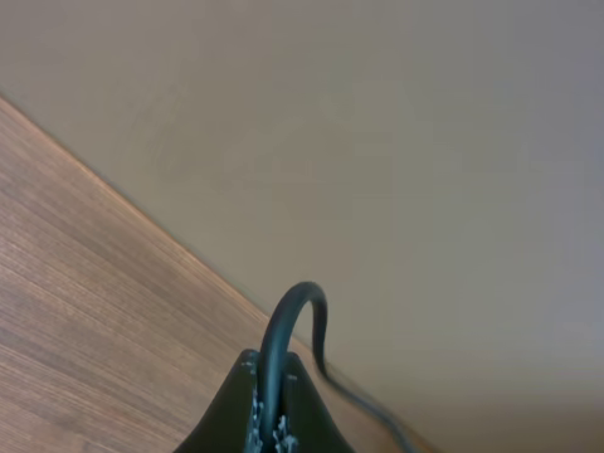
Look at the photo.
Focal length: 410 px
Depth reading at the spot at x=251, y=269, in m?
It's roughly 0.616 m from the lens.
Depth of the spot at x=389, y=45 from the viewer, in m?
The camera is 0.404 m from the spot at x=389, y=45.
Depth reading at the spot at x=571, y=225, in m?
Close to 0.514 m.
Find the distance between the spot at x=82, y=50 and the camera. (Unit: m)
Somewhere near 0.431 m.
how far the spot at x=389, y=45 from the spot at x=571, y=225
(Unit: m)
About 0.317 m apart.
